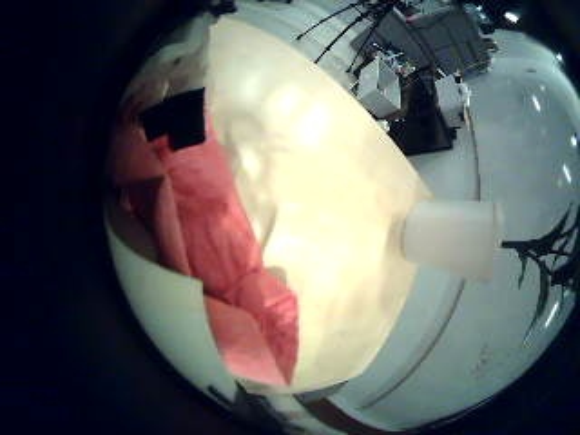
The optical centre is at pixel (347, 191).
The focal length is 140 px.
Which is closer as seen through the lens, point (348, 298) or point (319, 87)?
point (319, 87)

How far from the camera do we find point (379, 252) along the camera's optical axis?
0.249m

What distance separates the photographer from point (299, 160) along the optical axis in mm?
155

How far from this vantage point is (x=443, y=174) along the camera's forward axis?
883mm

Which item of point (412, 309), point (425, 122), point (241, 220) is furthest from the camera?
point (425, 122)

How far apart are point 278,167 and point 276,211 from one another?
1.90 inches

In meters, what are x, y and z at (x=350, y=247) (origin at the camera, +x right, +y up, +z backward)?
(0.004, -0.088, -0.205)

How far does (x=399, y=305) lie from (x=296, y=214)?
0.429 metres

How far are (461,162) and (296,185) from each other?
1.115 m

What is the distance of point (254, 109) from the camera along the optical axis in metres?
0.118

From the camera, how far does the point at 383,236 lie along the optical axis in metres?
0.255

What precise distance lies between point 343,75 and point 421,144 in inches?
39.38

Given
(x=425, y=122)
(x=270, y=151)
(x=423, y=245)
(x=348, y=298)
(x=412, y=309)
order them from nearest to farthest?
(x=270, y=151)
(x=348, y=298)
(x=423, y=245)
(x=412, y=309)
(x=425, y=122)

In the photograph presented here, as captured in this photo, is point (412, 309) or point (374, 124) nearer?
point (374, 124)

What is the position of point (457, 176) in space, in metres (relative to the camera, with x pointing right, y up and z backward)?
(0.769, 0.105, -0.792)

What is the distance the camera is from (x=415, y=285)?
668mm

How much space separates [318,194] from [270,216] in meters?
0.063

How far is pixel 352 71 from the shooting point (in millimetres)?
1133

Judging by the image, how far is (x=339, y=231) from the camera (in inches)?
7.54

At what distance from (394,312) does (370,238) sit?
12.14 inches

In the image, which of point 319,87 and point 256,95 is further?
point 319,87

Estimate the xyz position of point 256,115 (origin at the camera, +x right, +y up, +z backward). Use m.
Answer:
(-0.102, 0.085, -0.120)

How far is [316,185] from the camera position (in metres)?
0.169
